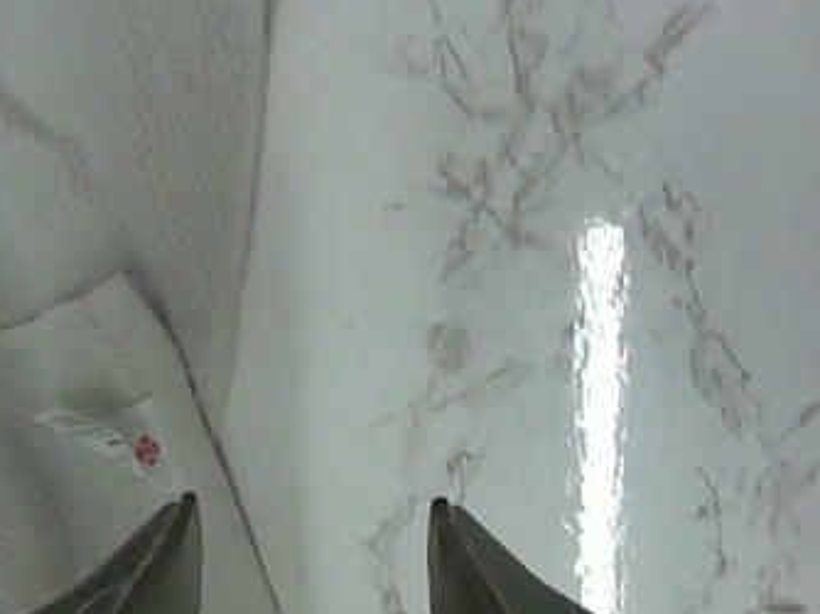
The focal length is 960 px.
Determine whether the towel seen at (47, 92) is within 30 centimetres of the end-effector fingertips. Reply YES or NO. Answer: YES.
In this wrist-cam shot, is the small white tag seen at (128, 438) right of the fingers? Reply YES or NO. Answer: NO.
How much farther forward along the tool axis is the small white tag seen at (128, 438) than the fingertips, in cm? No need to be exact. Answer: It's 11 centimetres.
